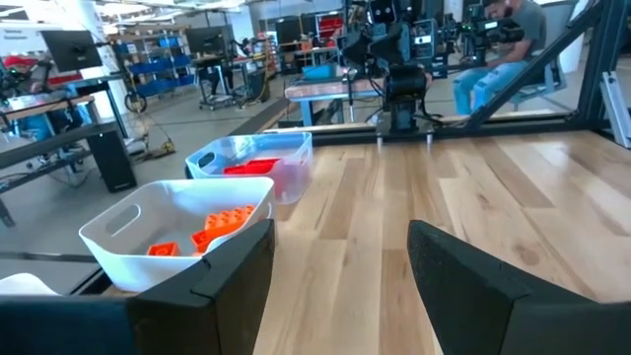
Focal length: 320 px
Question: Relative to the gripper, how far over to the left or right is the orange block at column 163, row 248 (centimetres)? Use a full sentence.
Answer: The side offset from the fingertips to the orange block at column 163, row 248 works out to 20.2cm left.

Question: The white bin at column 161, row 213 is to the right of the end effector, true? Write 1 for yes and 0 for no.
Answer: 0

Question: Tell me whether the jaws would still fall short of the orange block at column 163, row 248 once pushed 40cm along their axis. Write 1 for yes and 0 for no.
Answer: 0

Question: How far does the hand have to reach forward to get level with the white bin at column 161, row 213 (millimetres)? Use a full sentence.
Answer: In the gripper's forward direction, the gap from the tips to the white bin at column 161, row 213 measures 317mm.

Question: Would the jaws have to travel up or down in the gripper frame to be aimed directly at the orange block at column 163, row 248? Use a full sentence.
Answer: For pointing at the orange block at column 163, row 248, the required vertical shift in the gripper frame is down.

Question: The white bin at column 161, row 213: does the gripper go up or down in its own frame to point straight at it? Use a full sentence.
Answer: To aim directly at the white bin at column 161, row 213, the end effector must shift, in its own frame, down.

